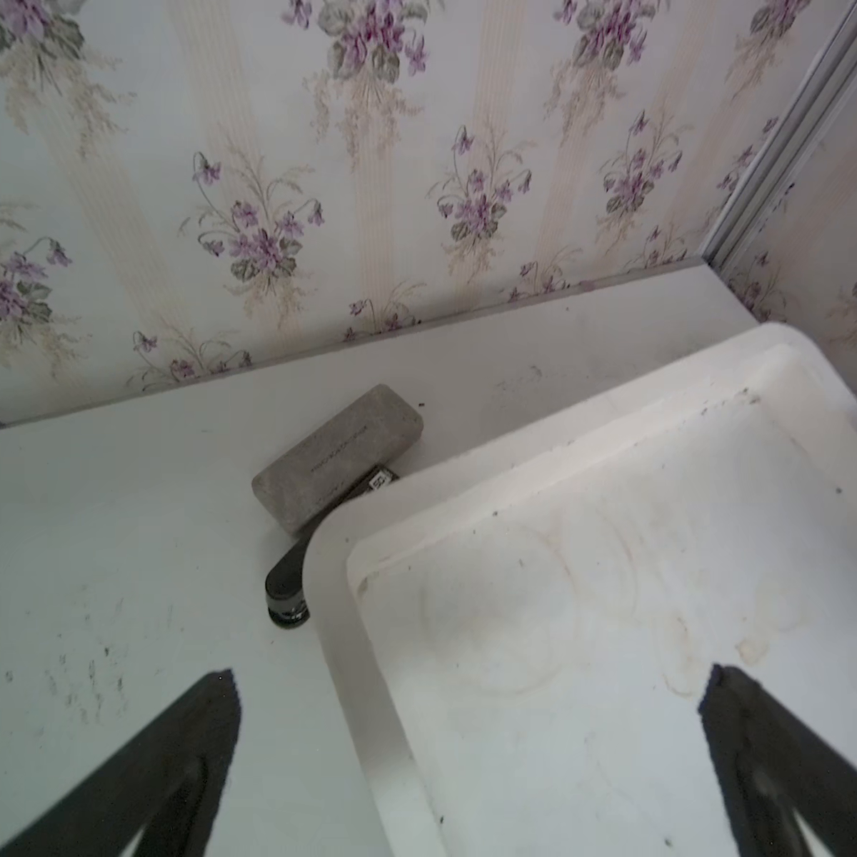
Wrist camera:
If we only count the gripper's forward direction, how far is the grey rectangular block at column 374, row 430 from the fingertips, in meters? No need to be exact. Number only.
0.36

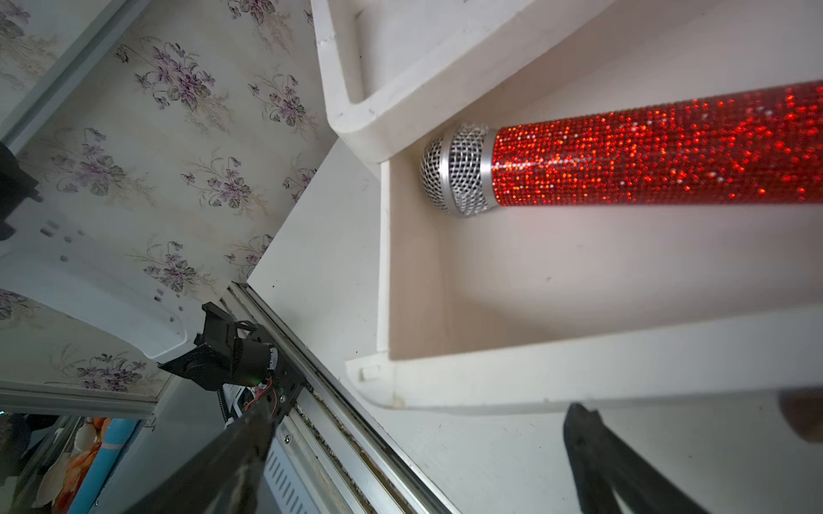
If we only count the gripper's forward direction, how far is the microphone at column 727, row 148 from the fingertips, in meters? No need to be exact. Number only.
0.05

